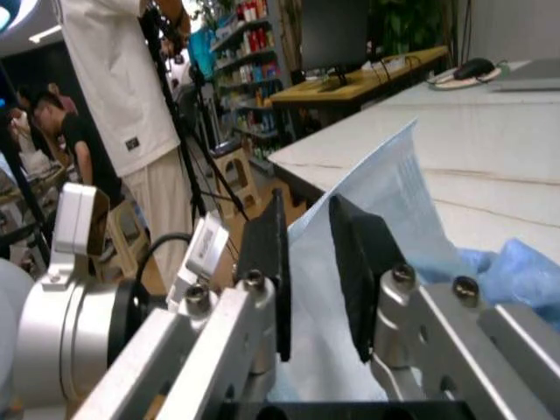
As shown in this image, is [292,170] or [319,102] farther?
[319,102]

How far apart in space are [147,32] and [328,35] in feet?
3.098

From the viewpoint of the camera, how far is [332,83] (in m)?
1.772

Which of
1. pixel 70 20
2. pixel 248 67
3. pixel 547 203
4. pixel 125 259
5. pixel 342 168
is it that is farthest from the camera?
pixel 248 67

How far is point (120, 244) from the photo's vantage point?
7.684 feet

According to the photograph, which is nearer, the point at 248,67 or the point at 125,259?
the point at 125,259

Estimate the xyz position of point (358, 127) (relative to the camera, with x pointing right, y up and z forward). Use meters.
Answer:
(0.240, 0.183, 0.833)

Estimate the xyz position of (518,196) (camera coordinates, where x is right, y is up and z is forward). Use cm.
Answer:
(32.5, 1.4, 37.7)

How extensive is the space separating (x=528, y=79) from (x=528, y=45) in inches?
85.37

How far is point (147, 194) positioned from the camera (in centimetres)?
119.1

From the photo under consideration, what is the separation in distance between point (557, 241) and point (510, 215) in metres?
0.058

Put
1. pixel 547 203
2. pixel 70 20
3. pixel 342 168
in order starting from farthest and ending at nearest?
pixel 70 20, pixel 342 168, pixel 547 203

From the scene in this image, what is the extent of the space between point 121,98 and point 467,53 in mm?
2768

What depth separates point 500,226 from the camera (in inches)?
13.56

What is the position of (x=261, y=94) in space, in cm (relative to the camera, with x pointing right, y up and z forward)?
(-17.3, 98.2, 319.8)

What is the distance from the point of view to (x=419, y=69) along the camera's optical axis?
1.634 metres

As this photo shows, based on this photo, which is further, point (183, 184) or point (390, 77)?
point (390, 77)

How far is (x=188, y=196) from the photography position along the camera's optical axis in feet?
4.339

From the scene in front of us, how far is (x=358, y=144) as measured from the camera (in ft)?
2.356

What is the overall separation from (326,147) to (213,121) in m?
4.271

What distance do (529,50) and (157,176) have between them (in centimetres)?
277.2

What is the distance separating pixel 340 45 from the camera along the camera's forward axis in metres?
1.521

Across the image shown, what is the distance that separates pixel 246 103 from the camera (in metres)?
3.561
